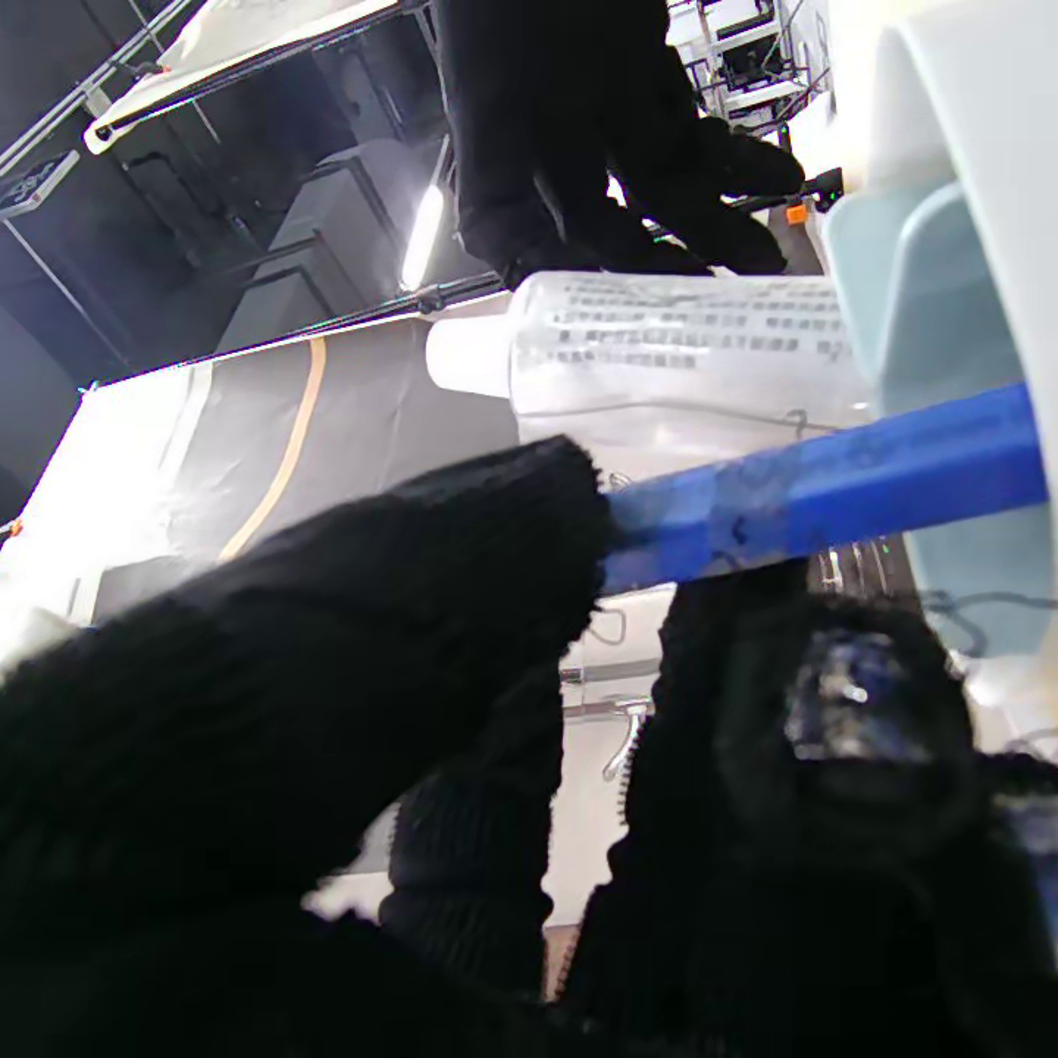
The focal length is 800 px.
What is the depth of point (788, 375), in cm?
14.4
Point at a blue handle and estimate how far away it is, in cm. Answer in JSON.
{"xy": [942, 465], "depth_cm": 9.8}
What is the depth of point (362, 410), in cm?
91.5
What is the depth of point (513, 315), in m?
0.160
